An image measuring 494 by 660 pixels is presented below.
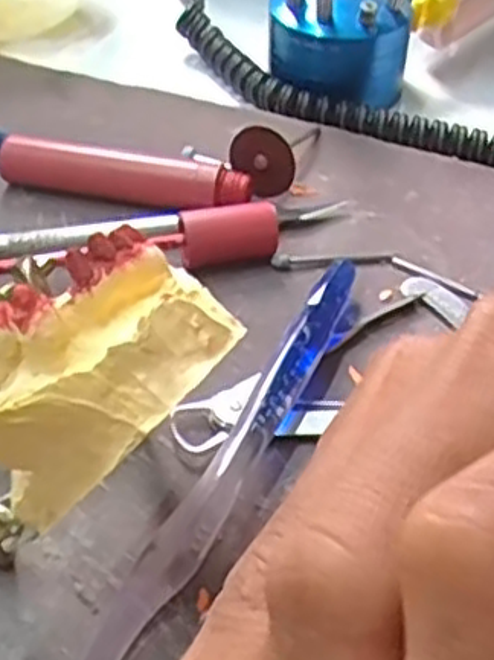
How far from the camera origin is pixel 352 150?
34.2 centimetres

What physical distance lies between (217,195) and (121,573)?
133 mm

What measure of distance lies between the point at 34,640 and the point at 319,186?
0.18 m

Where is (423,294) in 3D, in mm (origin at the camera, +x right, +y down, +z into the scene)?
(54, -11, 279)

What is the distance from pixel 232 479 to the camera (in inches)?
8.91

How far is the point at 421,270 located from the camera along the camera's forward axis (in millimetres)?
290

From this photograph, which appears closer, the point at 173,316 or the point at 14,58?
the point at 173,316

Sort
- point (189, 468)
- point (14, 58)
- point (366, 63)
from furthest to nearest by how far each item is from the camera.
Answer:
point (14, 58)
point (366, 63)
point (189, 468)

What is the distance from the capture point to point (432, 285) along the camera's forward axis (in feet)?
0.92

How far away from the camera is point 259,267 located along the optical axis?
0.29 m

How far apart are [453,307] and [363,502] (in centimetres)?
17.3

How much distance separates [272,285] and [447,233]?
6.6 cm

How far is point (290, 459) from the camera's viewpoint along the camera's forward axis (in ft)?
0.78

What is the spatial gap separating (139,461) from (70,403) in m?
0.08

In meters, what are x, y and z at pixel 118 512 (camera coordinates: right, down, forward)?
(-0.031, 0.043, 0.226)

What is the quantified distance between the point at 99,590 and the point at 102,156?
155 millimetres

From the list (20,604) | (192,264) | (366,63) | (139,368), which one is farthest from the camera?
(366,63)

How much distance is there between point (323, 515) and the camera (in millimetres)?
113

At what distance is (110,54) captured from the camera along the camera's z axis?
411 millimetres

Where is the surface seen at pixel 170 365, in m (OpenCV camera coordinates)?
(-0.014, 0.006, 0.164)

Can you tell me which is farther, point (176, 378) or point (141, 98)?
point (141, 98)

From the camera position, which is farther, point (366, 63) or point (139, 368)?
point (366, 63)

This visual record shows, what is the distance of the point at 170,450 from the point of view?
239 millimetres
